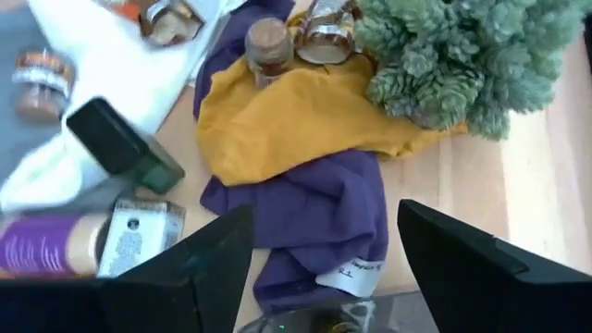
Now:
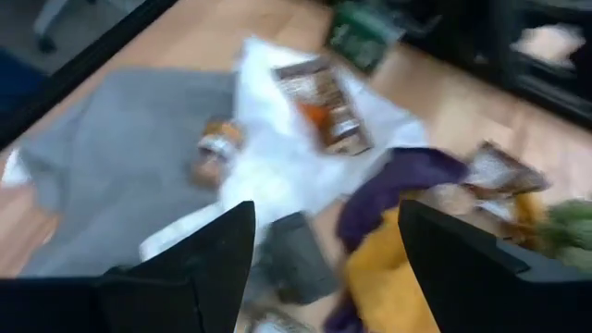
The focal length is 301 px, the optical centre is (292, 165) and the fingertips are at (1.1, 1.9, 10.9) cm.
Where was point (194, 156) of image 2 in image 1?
[15, 92]
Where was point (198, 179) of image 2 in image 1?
[26, 114]
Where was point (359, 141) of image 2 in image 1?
[184, 21]
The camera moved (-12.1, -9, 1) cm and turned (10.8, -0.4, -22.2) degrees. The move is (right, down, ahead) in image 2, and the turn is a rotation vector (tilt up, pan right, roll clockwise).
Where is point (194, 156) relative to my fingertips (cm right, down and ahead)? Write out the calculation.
In image 1: (15, 92)
Lens distortion: small
Corrected for the turn = (15, 92) rotated by (-10.8, 0.4, 22.2) degrees = (69, 57)
Shift in x = 69 − 194 = -125 px
Pixels from centre = 69 − 292 = -223 px
Depth = (focal length × move right − pixels from centre × move ahead) ÷ shift = (301 × (-12.1) − (-223) × 1) ÷ (-125) = (-3642.1 − (-223)) ÷ (-125) = -3419.1 ÷ (-125) = 27.4 cm
Right of the camera = (x − centre x) × depth ÷ focal length = (194 − 292) × 27.4 ÷ 301 = -8.9 cm
Down from the camera = (y − centre y) × depth ÷ focal length = (156 − 165) × 27.4 ÷ 301 = -0.8 cm
From the fingertips = (right, down, depth) − fingertips = (-8.9, -0.8, 27.4) − (1.1, 1.9, 10.9) = (-10.0, -2.7, 16.5) cm
Between the fingers? no
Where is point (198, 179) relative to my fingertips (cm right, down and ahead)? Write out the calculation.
In image 1: (26, 114)
Lens distortion: small
Corrected for the turn = (26, 114) rotated by (-10.8, 0.4, 22.2) degrees = (68, 79)
Shift in x = 68 − 198 = -130 px
Pixels from centre = 68 − 292 = -224 px
Depth = (focal length × move right − pixels from centre × move ahead) ÷ shift = (301 × (-12.1) − (-224) × 1) ÷ (-130) = (-3642.1 − (-224)) ÷ (-130) = -3418.1 ÷ (-130) = 26.3 cm
Right of the camera = (x − centre x) × depth ÷ focal length = (198 − 292) × 26.3 ÷ 301 = -8.2 cm
Down from the camera = (y − centre y) × depth ÷ focal length = (179 − 165) × 26.3 ÷ 301 = 1.2 cm
From the fingertips = (right, down, depth) − fingertips = (-8.2, 1.2, 26.3) − (1.1, 1.9, 10.9) = (-9.3, -0.7, 15.4) cm
Between the fingers? no
